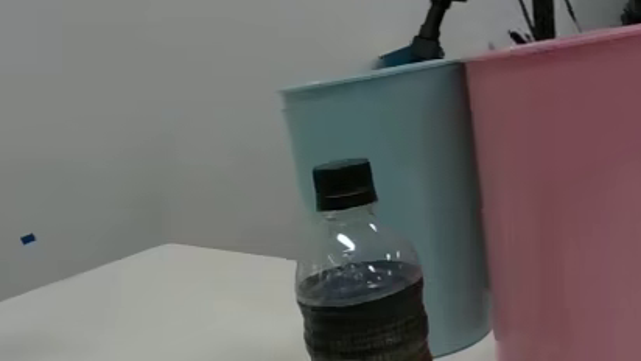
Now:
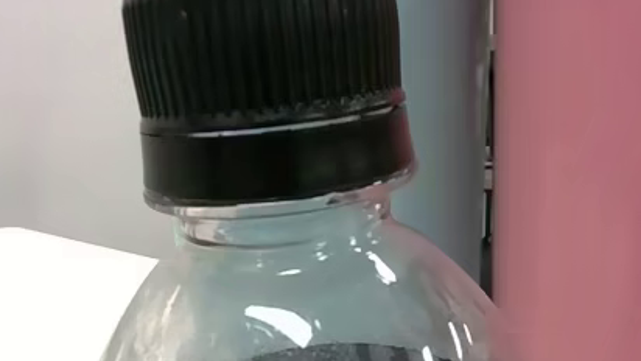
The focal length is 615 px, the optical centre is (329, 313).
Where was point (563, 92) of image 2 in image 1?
[494, 153]
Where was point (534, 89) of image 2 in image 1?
[484, 150]
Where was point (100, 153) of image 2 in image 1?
[221, 179]
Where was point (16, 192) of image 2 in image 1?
[158, 216]
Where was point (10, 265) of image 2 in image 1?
[182, 268]
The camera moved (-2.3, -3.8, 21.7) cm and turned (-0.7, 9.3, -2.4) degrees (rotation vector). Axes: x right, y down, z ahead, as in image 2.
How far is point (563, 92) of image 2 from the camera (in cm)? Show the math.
Same point in image 1: (494, 153)
Lens distortion: small
Corrected for the turn = (494, 153) rotated by (0.7, -9.3, 2.4) degrees = (397, 155)
Disparity in x = 397 - 563 = -166 px
Pixels from centre = 397 - 329 = 68 px
Depth = (focal length * move right - pixels from centre * move ahead) / disparity = (615 * (-2.3) - 68 * 21.7) / (-166) = (-1414.5 - 1475.6) / (-166) = -2890.1 / (-166) = 17.4 cm
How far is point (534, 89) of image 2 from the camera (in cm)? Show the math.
Same point in image 1: (484, 150)
Lens distortion: small
Corrected for the turn = (484, 150) rotated by (0.7, -9.3, 2.4) degrees = (388, 151)
Disparity in x = 388 - 534 = -146 px
Pixels from centre = 388 - 329 = 59 px
Depth = (focal length * move right - pixels from centre * move ahead) / disparity = (615 * (-2.3) - 59 * 21.7) / (-146) = (-1414.5 - 1280.3) / (-146) = -2694.8 / (-146) = 18.5 cm
